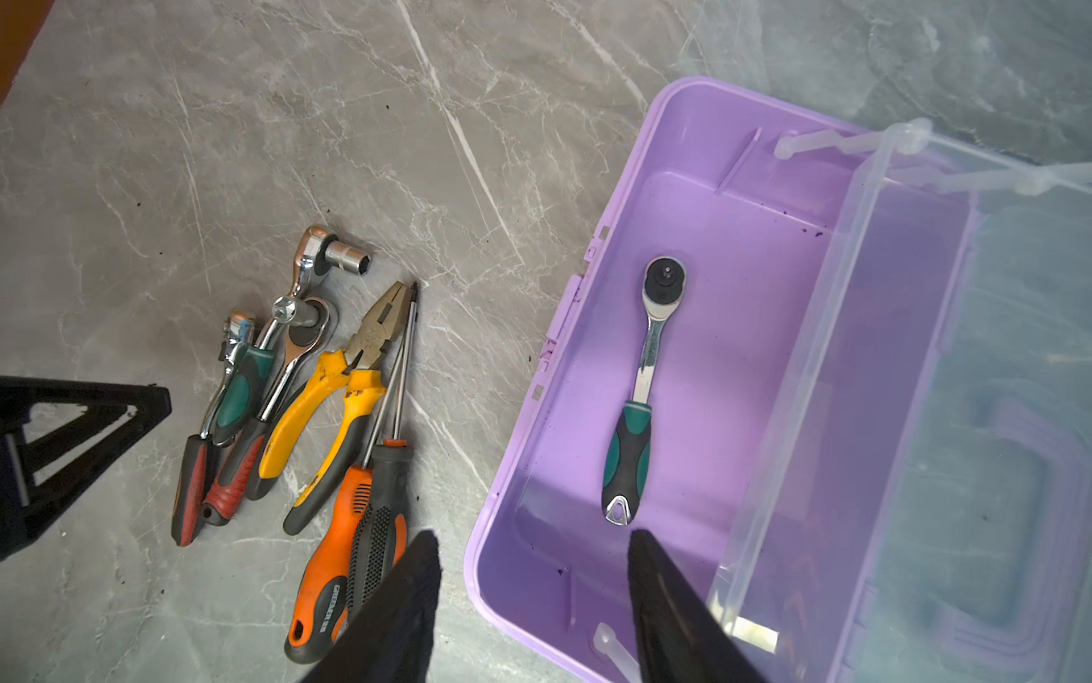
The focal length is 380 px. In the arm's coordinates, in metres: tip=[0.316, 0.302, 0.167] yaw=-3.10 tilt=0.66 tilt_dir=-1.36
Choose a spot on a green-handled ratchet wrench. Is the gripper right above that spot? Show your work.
Green-handled ratchet wrench: pixel (644, 379)
Where the gripper would land: (560, 463)
Offset right in the image: about 0.053 m
Offset up in the image: about 0.048 m
Image right, in the arm's axes = (cos(yaw), sin(yaw)) = (cos(-3.10), sin(-3.10)) = (-0.999, -0.042)
Image up, in the arm's axes = (-sin(yaw), cos(yaw)) = (0.042, -0.999)
Move = offset right * image right + offset up * image up = 0.053 * (-0.999, -0.042) + 0.048 * (0.042, -0.999) = (-0.051, -0.050) m
New position = tip + move = (0.316, 0.302) + (-0.051, -0.050) = (0.265, 0.252) m
Distance to move = sqrt((-0.051)^2 + (-0.050)^2) = 0.071 m
Lined up (within 0.02 m)? 0.071 >= 0.02, so no
